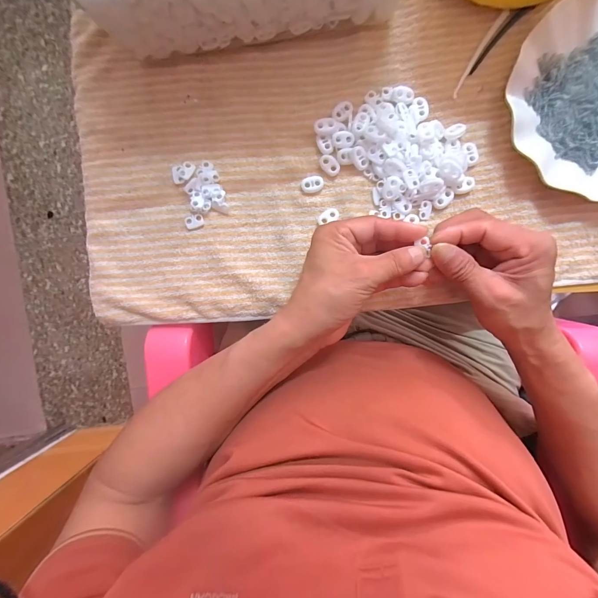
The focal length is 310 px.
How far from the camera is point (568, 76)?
29.0 centimetres

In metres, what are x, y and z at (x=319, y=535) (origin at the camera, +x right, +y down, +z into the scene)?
(0.013, 0.150, 0.199)

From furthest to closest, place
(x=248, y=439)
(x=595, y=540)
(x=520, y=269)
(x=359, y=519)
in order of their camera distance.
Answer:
(x=595, y=540)
(x=248, y=439)
(x=520, y=269)
(x=359, y=519)

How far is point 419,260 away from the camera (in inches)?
9.90

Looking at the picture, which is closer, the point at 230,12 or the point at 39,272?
the point at 230,12

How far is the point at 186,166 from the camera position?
0.32 meters

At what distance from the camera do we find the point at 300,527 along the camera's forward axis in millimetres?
201

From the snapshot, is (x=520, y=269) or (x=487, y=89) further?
(x=487, y=89)

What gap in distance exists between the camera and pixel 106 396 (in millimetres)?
863

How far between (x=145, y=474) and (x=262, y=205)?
0.872 ft

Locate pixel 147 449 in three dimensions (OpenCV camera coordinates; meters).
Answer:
(-0.126, 0.126, 0.265)

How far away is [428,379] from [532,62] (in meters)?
0.31

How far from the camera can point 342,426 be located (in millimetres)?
243

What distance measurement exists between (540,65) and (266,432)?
0.42m

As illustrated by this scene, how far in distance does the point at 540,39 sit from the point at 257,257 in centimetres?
33.0

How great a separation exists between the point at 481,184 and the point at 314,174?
0.17m

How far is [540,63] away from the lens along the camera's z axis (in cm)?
28.9

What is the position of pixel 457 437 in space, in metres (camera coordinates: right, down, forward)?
(0.123, 0.107, 0.240)

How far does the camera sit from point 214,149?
1.039 feet

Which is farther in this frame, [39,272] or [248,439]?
[39,272]

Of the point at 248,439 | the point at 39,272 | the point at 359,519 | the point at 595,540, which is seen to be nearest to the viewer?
the point at 359,519

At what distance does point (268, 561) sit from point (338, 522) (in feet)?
0.16

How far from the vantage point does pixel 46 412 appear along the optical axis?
34.27 inches
